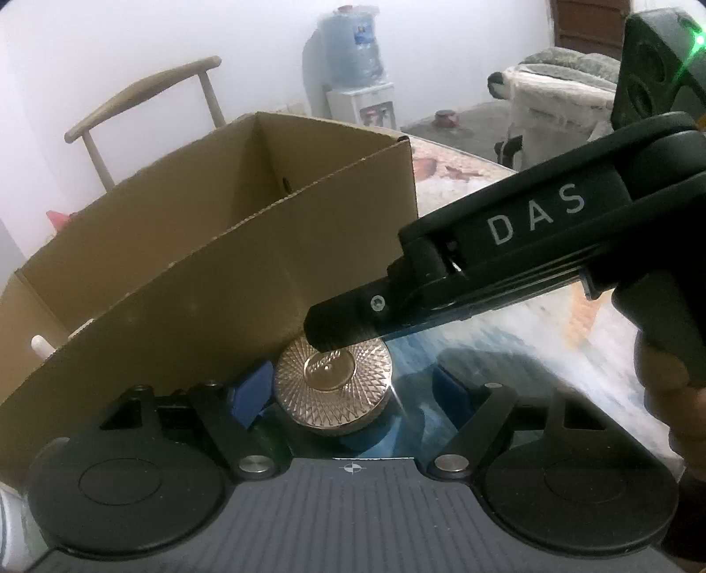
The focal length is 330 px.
<question>how far point (301, 242) from the wooden chair at (141, 88)
I need it in cm. A rough figure will do. Number only.</question>
<answer>87</answer>
<question>What's the distance to the cardboard box at (221, 265) from the camera position in cm? A rough figure will do. Number only.</question>
<answer>12</answer>
<question>Which object has the greater depth, point (490, 232) or the wooden chair at (141, 88)?</question>
<answer>wooden chair at (141, 88)</answer>
<question>Would you say point (402, 101) sits under 300 cm away from the camera? (Y/N)</question>
<answer>Y</answer>
<question>Distance of point (315, 446) from the lens in cm? A rough figure will do. Number only.</question>
<answer>16</answer>
<question>Pick the nearer of point (440, 91) and point (196, 281).</question>
<answer>point (196, 281)</answer>
<question>Distance, point (440, 91) to the cardboard box at (221, 265) in cm? A rough figure will do. Number only.</question>
<answer>211</answer>
